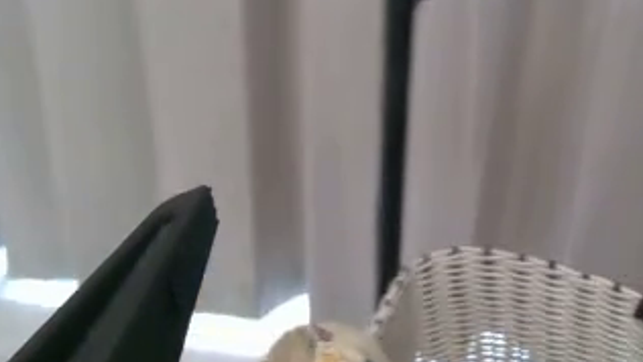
Q1. what is distance between the spot at x=493, y=295 and the spot at x=538, y=163
I need it in centimeters.
A1. Approx. 36.1 cm

Q2. Quick one: the spot at x=538, y=163 or the spot at x=330, y=340, which is farther out from the camera?
A2. The spot at x=538, y=163

Q3. The spot at x=493, y=295 and the spot at x=320, y=255: which one is nearer to the camera?
A3. The spot at x=493, y=295

